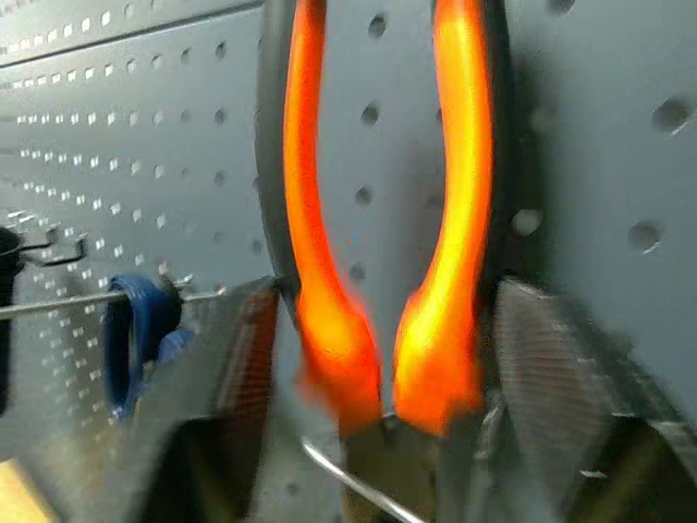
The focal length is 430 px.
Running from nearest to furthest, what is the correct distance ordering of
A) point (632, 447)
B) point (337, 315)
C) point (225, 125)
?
point (632, 447)
point (337, 315)
point (225, 125)

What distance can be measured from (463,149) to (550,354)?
0.038 m

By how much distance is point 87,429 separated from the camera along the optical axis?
0.328m

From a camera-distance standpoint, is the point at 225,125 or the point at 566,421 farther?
the point at 225,125

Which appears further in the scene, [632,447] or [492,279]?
[492,279]

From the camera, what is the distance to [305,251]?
0.084 meters

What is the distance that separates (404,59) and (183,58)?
0.111 m

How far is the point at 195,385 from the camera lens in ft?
0.208

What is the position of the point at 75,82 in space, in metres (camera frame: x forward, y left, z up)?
(0.252, 0.158, 0.104)

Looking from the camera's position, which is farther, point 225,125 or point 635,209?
point 225,125

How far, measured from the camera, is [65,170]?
0.915 ft

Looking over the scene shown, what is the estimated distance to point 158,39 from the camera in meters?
0.196

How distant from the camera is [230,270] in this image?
0.188m

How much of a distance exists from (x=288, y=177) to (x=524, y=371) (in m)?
0.057

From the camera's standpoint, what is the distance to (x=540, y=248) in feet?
0.368

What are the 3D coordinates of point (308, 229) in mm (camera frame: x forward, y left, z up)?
(84, 7, 6)

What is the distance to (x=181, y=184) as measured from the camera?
0.661 feet

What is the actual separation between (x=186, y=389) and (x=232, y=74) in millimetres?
142

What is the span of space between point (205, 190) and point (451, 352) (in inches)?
5.64

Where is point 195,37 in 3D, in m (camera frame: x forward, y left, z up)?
(0.181, 0.063, 0.093)

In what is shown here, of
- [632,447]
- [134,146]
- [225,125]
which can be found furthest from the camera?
[134,146]

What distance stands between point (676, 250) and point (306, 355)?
8.5 centimetres

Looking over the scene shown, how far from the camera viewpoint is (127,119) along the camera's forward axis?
0.222 m
